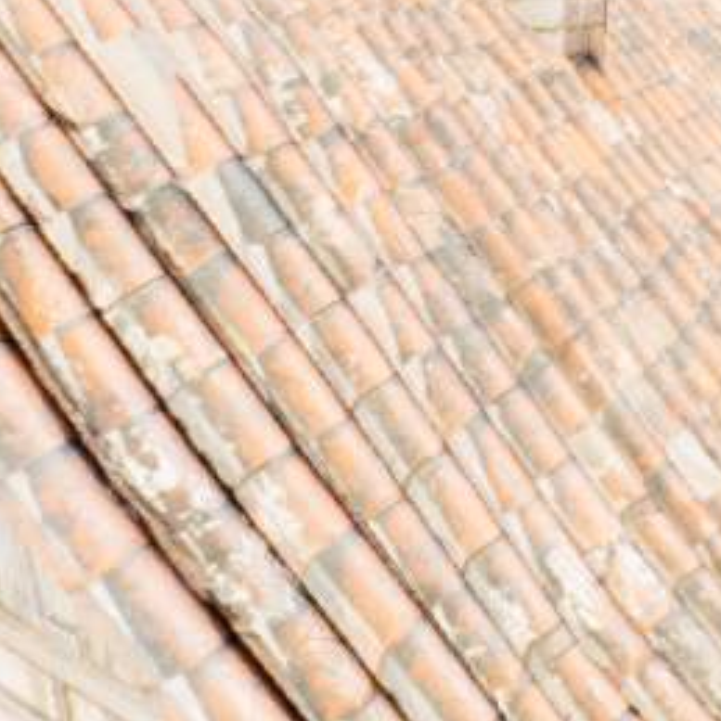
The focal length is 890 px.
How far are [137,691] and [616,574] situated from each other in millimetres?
1983

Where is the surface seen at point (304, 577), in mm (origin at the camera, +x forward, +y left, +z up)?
(1803, 97, -402)

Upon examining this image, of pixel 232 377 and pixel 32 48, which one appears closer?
pixel 232 377

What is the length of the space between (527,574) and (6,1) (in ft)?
5.82

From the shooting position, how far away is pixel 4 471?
5.21 feet

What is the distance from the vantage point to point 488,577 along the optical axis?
6.63 ft

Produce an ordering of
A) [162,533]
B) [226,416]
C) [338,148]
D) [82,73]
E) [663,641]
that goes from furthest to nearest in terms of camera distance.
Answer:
[338,148] > [663,641] > [82,73] > [226,416] > [162,533]

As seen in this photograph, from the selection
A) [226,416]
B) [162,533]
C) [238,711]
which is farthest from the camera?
[226,416]

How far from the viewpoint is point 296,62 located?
2609 mm

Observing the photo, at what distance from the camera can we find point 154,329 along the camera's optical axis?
1857 millimetres

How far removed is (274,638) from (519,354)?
1.09 metres

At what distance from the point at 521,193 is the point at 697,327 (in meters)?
0.80

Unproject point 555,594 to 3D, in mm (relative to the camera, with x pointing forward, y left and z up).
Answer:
(2112, -457, -523)

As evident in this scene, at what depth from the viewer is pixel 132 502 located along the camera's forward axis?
5.48 ft

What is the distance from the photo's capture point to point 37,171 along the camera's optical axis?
6.22 feet

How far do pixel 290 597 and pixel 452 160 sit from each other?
62.5 inches

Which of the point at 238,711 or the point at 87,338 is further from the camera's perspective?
the point at 87,338

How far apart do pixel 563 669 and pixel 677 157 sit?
2534 millimetres

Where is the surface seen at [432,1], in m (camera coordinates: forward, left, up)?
(3.25, -0.28, 1.39)

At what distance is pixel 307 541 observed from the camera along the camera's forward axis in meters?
1.82

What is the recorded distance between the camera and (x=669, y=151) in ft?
12.3

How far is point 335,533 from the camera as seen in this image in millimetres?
1817

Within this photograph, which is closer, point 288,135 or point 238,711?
point 238,711
